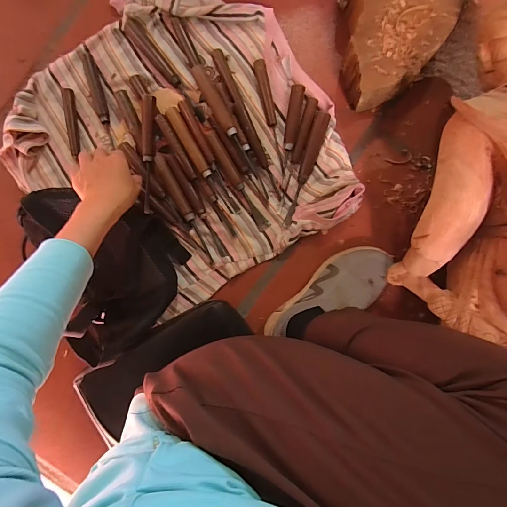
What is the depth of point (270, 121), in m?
0.52
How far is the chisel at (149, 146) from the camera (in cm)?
51.4
